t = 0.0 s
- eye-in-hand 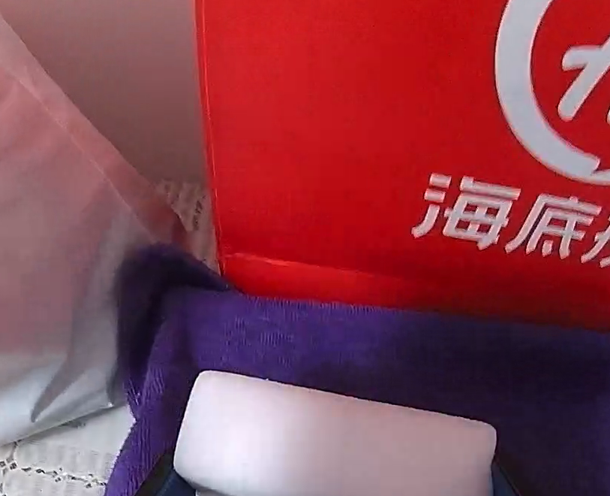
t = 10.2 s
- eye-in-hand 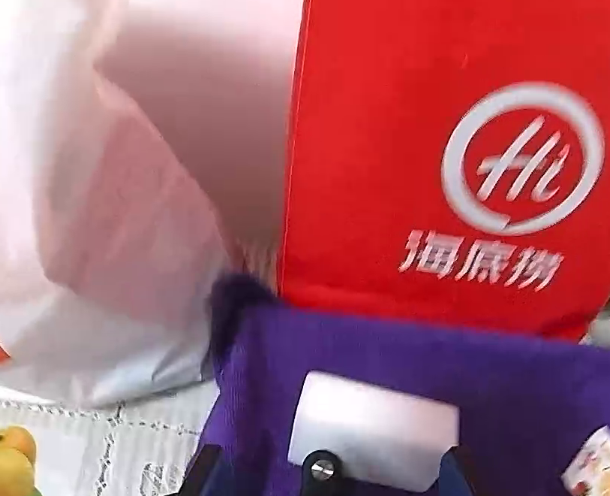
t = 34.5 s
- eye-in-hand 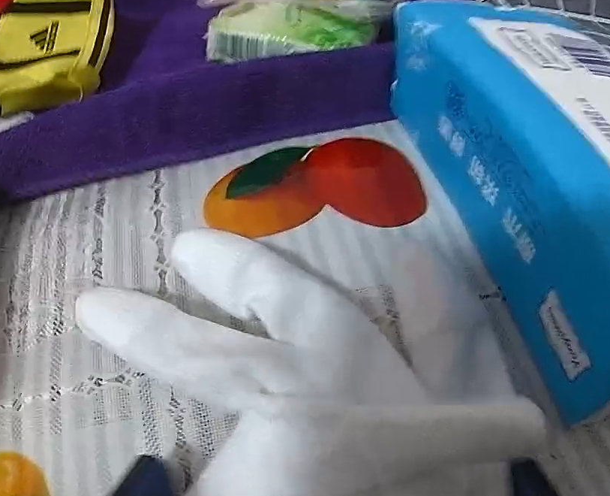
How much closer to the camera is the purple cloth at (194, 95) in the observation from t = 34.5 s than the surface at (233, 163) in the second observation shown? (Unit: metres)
0.170

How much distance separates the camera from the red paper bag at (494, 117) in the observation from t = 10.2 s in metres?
0.194

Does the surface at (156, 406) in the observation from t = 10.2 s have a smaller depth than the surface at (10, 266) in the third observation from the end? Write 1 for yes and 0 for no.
0

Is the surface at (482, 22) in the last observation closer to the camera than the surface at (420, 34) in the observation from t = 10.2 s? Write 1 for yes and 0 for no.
1

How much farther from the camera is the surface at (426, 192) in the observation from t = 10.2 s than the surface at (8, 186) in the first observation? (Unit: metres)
0.115

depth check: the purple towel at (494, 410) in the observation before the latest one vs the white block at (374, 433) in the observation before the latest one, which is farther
purple towel

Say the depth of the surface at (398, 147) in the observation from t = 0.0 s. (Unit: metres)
0.126

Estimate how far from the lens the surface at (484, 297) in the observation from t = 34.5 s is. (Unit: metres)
0.143

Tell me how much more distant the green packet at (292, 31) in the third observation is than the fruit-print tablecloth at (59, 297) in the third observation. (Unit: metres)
0.053

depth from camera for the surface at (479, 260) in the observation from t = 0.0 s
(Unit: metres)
0.156

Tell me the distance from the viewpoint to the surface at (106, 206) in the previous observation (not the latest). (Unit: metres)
0.167

